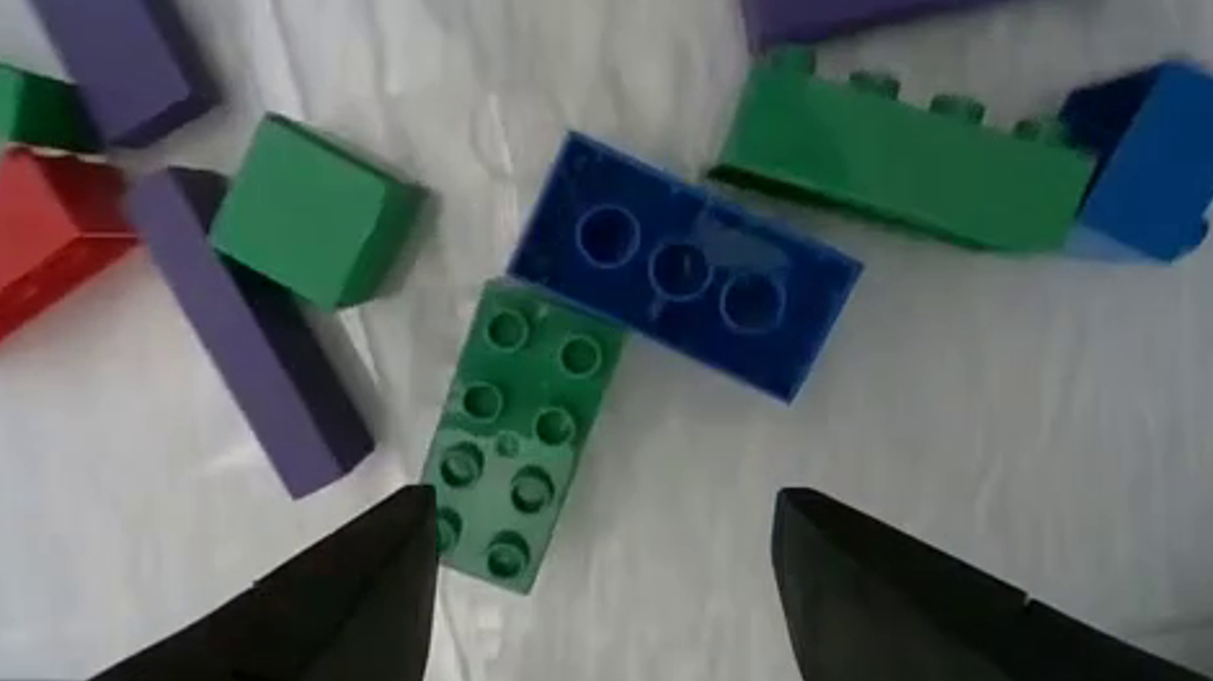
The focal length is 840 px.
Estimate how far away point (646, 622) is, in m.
0.205
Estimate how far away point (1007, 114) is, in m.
0.176
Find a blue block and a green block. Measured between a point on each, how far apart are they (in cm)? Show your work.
Blue block: pixel (687, 264), depth ≈ 16.9 cm
Green block: pixel (517, 432), depth ≈ 17.9 cm
Gap across the image ≈ 4.9 cm
Depth gap = 17.9 − 16.9 = 1.0 cm
Distance = √(gap across the image² + depth gap²) = √(4.9² + 1.0²) = 5.0 cm
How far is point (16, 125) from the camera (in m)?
0.170
